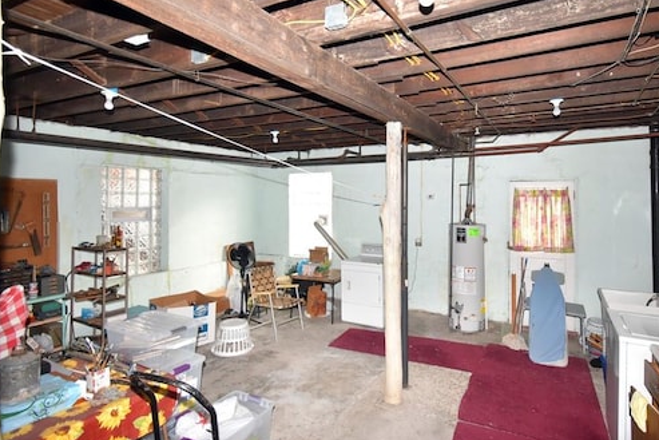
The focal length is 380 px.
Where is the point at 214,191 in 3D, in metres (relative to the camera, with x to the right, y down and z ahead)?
(-1.97, -0.51, 6.85)

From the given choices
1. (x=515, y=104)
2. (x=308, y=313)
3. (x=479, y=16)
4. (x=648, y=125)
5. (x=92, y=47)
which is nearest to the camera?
(x=479, y=16)

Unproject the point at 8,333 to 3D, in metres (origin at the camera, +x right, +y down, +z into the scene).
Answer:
(-1.96, 0.69, 2.60)

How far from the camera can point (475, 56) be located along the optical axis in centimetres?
233

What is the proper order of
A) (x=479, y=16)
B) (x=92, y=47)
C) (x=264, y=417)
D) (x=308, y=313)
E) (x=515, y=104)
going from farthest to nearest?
(x=308, y=313)
(x=515, y=104)
(x=264, y=417)
(x=92, y=47)
(x=479, y=16)

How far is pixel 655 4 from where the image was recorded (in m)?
1.58

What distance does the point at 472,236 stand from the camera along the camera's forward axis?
5.17 m

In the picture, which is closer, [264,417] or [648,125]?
[264,417]

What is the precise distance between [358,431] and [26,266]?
12.4 feet

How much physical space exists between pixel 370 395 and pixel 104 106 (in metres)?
3.76

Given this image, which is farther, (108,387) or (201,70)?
(201,70)

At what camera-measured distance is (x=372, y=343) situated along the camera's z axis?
5076 mm

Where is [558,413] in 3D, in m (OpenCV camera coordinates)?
(2.01, 1.69, 3.25)

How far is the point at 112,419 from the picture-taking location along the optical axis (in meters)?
2.01

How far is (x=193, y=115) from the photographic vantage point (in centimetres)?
447

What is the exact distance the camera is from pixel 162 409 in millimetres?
2180

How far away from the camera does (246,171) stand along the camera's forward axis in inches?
293

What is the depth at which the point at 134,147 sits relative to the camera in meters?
5.09

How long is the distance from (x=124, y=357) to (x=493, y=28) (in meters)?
3.26

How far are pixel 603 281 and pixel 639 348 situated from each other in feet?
10.4

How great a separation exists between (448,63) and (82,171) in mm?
4765

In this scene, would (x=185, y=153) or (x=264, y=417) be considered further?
(x=185, y=153)

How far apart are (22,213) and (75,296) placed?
1088mm
